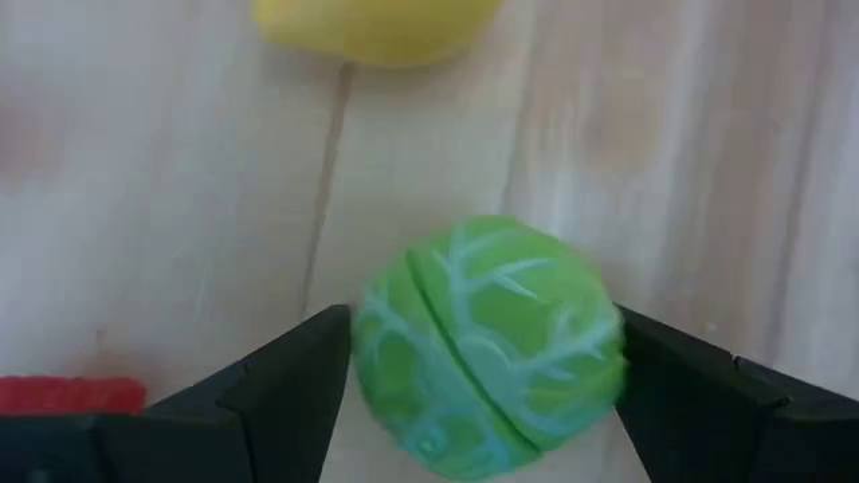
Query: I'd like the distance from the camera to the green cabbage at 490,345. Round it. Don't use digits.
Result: three inches
